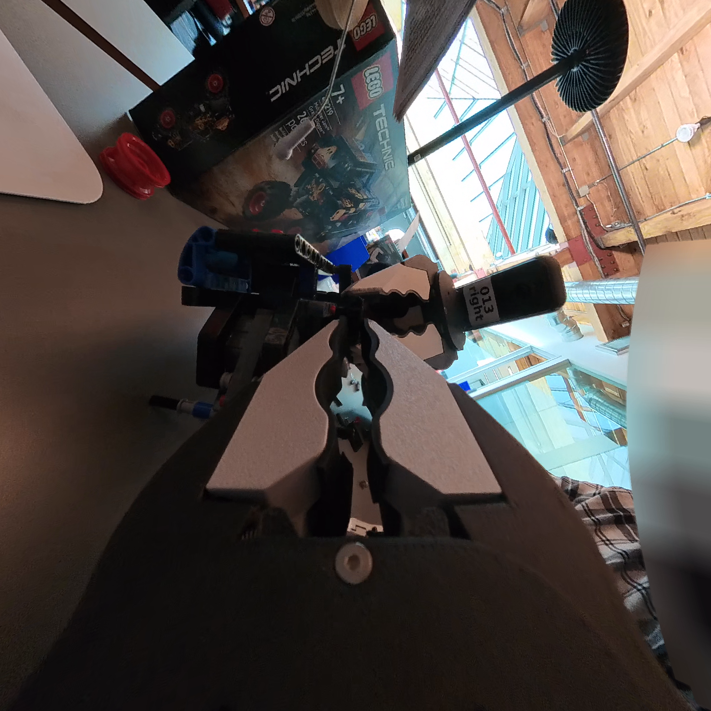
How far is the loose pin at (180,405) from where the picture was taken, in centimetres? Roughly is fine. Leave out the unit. 13
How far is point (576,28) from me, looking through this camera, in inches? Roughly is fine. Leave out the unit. 46
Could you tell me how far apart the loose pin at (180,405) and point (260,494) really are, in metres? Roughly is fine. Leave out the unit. 0.09
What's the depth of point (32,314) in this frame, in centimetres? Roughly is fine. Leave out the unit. 11
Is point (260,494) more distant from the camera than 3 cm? Yep.
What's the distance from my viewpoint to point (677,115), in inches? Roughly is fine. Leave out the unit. 98
